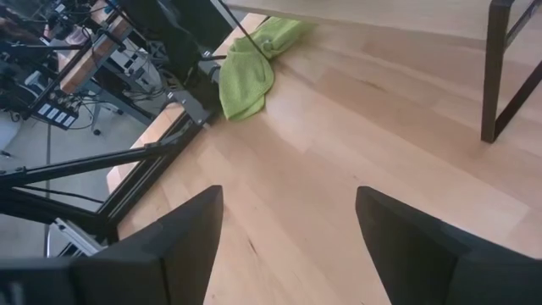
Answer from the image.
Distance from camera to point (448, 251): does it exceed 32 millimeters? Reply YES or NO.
YES
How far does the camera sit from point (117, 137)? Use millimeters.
approx. 2413 millimeters
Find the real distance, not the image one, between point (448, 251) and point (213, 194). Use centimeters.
approx. 6.8 centimeters
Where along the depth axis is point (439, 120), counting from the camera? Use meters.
approx. 0.327 meters
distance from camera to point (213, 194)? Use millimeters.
approx. 94 millimeters
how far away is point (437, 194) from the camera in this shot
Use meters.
approx. 0.291 meters
